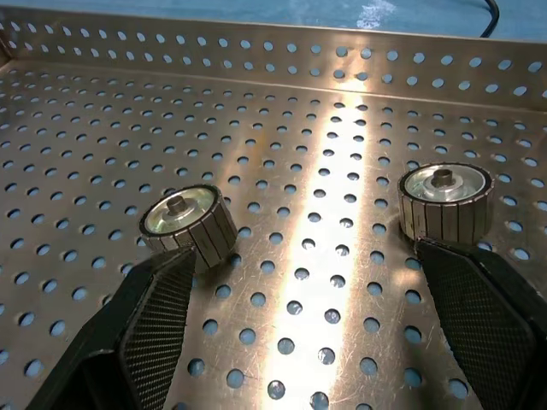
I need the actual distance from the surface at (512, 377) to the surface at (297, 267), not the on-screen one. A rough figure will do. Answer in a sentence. It comes to 4 inches.
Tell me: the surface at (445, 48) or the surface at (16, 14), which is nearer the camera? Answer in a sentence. The surface at (445, 48) is closer to the camera.
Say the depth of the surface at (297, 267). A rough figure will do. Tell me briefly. Roughly 6 inches.
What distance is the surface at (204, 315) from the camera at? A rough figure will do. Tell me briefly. 5 inches or so.
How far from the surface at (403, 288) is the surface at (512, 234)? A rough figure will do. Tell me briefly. Estimated: 2 inches.
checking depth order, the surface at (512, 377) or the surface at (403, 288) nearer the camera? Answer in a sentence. The nearer one is the surface at (512, 377).
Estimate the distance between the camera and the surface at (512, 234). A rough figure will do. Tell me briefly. 6 inches from the camera.
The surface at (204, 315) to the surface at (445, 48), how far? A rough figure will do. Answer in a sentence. That's roughly 8 inches.
